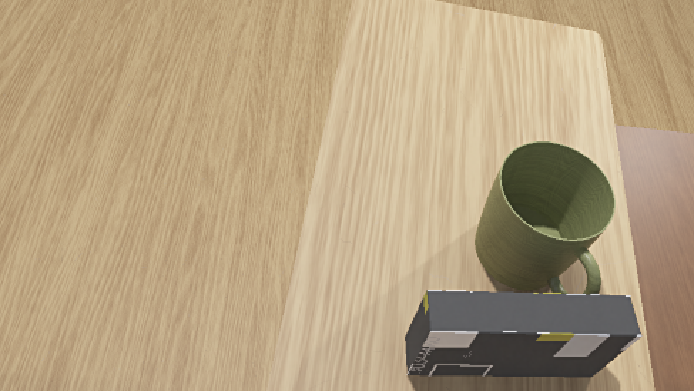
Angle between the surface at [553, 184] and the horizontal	87°
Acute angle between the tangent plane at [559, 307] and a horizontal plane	0°
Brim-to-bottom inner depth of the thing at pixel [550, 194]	88 mm
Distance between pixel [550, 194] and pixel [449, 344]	186 mm
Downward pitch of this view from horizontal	56°
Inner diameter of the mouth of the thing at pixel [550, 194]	89 mm
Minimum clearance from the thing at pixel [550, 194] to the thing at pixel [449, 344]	7 mm
